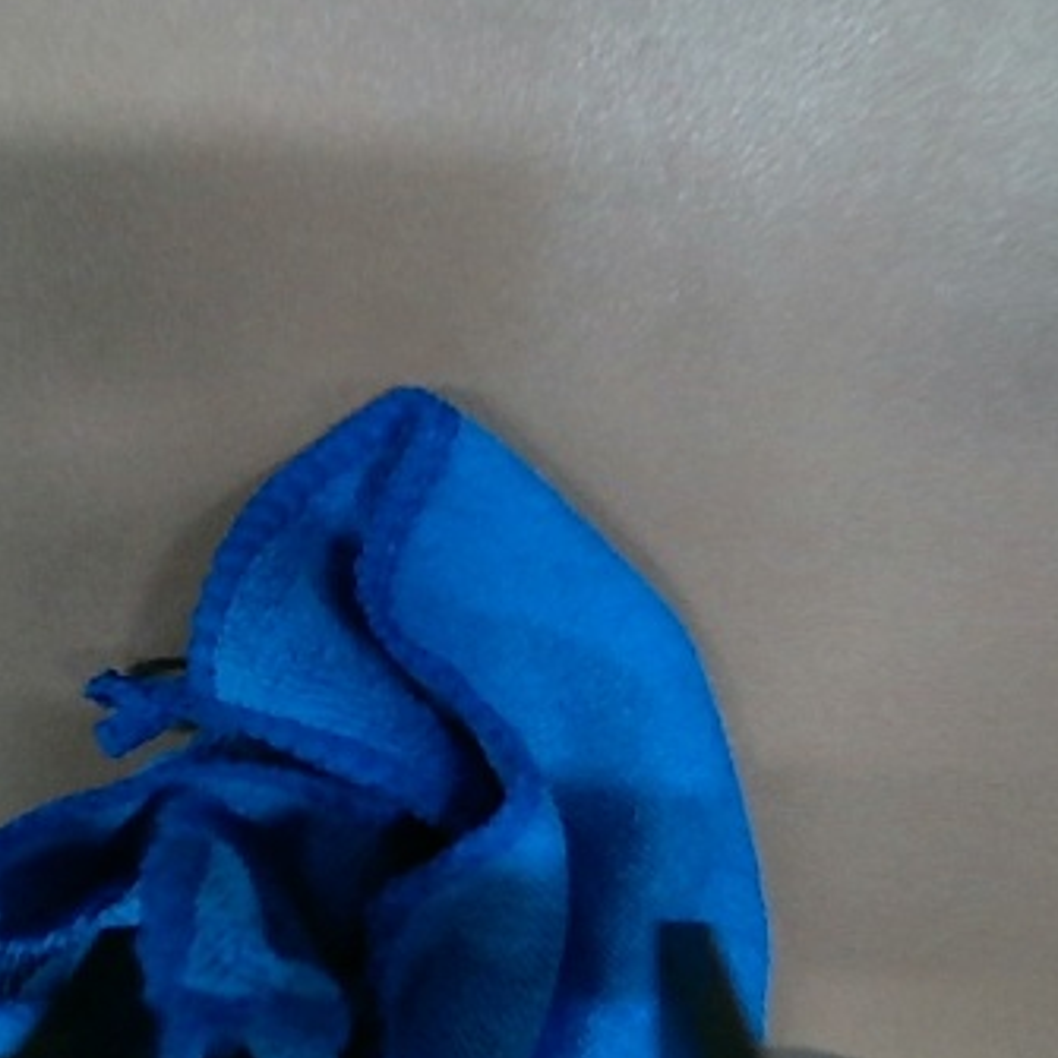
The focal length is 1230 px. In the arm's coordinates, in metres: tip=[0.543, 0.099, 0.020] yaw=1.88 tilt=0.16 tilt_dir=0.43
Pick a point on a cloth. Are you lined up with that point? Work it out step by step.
Cloth: at (424, 832)
Where the gripper would land: (403, 974)
Error right in the picture: about 0.004 m
Error up in the picture: about 0.022 m
Picture right, in the arm's axes = (cos(yaw), sin(yaw)) = (cos(1.88), sin(1.88)) = (-0.304, 0.953)
Picture up, in the arm's axes = (-sin(yaw), cos(yaw)) = (-0.953, -0.304)
Move = error right * picture right + error up * picture up = 0.004 * (-0.304, 0.953) + 0.022 * (-0.953, -0.304) = (-0.022, -0.003) m
Target = tip + move = (0.543, 0.099) + (-0.022, -0.003) = (0.521, 0.096) m
Length of the move = sqrt((-0.022)^2 + (-0.003)^2) = 0.022 m
Lined up (within 0.02 m)? 0.022 >= 0.02, so no
